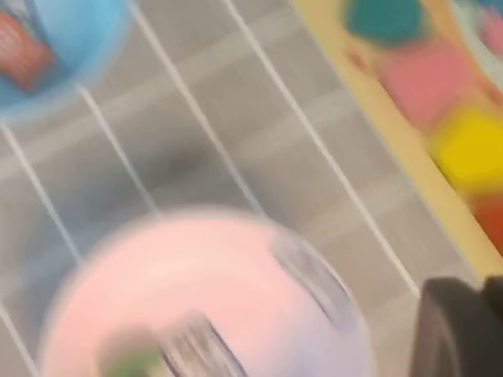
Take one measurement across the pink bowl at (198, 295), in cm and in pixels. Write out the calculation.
True size ~ 12.6 cm
Opposite edges: (41, 348), (370, 348)
Size in pixels = 370 - 41 = 329 px
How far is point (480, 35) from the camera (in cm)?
36.6
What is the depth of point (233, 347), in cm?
33.5
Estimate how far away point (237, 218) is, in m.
0.323
